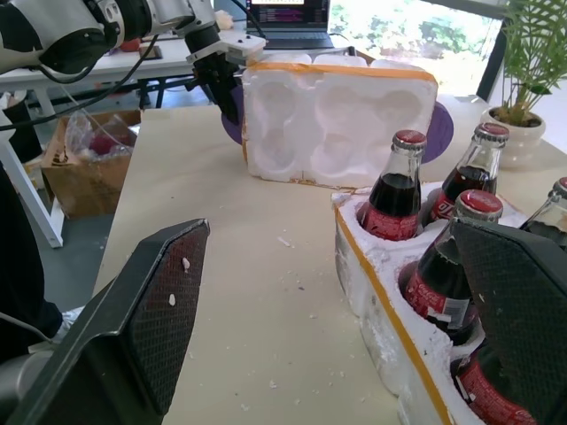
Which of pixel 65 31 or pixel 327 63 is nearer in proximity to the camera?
pixel 65 31

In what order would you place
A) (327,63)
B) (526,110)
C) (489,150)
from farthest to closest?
(526,110) > (327,63) > (489,150)

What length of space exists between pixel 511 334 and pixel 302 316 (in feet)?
0.998

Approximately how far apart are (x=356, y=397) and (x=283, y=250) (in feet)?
0.628

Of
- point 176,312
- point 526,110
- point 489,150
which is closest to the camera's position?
point 176,312

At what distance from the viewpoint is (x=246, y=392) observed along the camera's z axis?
11.92 inches

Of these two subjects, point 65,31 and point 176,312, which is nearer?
point 176,312

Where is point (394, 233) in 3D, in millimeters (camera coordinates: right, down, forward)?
(106, 20, 323)

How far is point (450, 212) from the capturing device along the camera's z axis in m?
0.337

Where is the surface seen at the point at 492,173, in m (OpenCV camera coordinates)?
(0.195, -0.035, 0.319)

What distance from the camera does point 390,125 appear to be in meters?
0.453

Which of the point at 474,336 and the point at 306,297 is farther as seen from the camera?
the point at 306,297

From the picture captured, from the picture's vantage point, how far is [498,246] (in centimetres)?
7.9

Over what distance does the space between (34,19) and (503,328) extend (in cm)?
40.3

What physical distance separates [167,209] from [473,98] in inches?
31.57

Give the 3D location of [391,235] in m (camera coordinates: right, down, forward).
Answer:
(0.104, 0.021, 0.325)

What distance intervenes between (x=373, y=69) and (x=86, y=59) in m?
0.322

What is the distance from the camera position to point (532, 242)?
7.4 centimetres

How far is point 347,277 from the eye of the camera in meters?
0.351

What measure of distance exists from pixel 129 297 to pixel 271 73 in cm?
44.0

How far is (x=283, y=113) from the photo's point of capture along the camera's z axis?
1.597 feet

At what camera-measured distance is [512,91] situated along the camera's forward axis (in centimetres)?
58.8

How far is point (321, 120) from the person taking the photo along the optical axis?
478 millimetres
